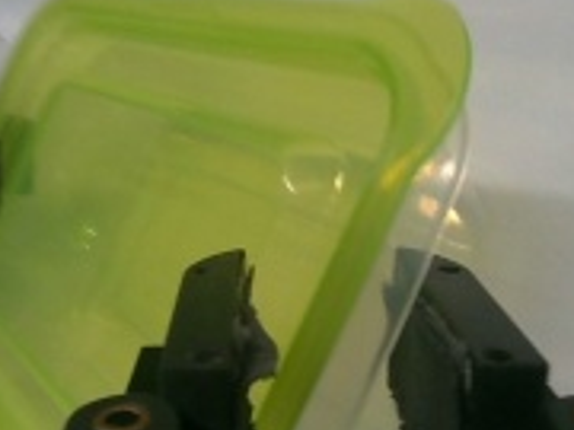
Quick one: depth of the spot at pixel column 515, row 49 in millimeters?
About 152 millimetres.

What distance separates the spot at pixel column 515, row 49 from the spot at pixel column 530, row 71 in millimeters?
About 7 millimetres.

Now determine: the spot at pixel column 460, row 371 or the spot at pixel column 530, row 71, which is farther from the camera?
The spot at pixel column 530, row 71.

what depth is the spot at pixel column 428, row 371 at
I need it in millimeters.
About 82 millimetres.

